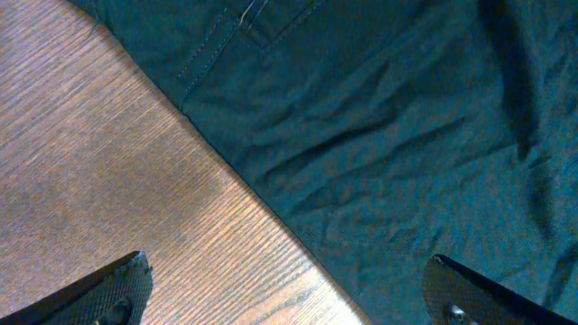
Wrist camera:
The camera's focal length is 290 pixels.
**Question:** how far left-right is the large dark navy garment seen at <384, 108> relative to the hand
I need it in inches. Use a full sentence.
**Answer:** In the left-right direction, the large dark navy garment seen at <384, 108> is displaced from the claw by 2.7 in to the right.

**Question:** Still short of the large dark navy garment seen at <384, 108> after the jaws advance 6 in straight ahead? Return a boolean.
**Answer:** false

